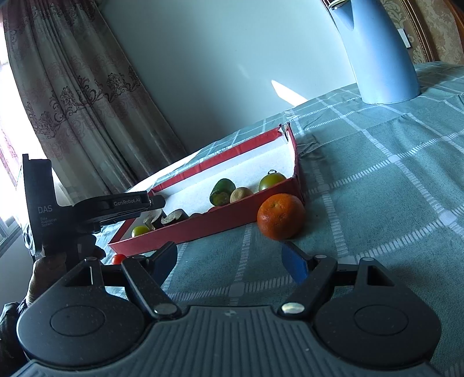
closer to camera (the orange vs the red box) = orange
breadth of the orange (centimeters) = 4
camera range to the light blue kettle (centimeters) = 27
